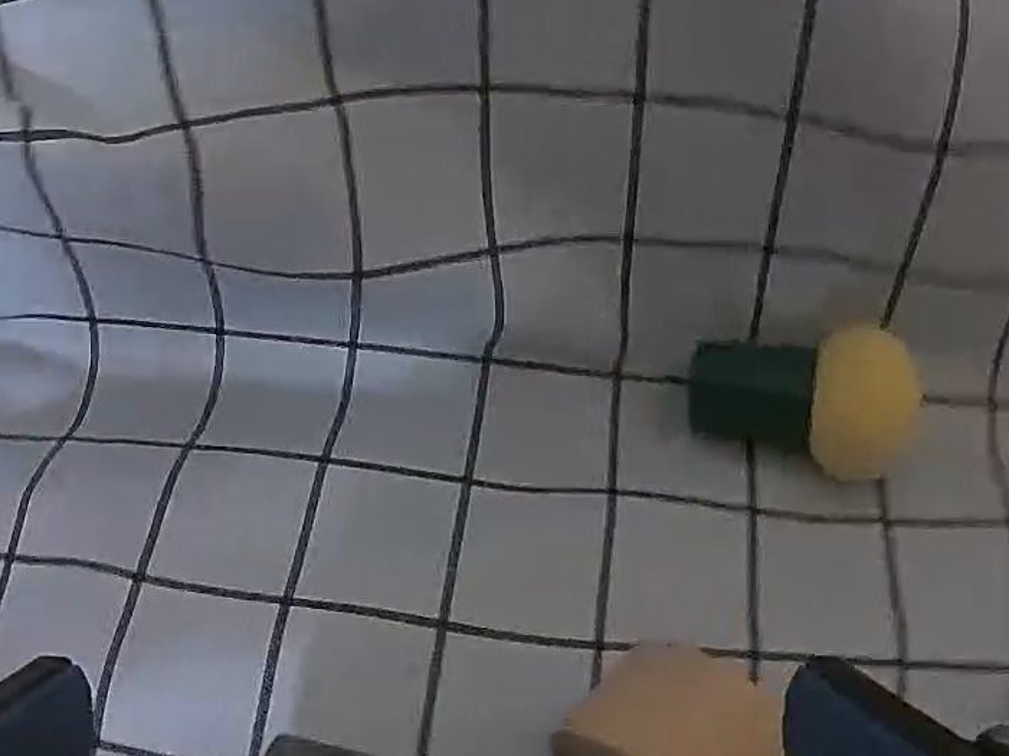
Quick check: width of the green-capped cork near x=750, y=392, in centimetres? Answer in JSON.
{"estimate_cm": 2.8}
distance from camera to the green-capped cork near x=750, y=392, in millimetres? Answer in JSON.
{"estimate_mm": 239}
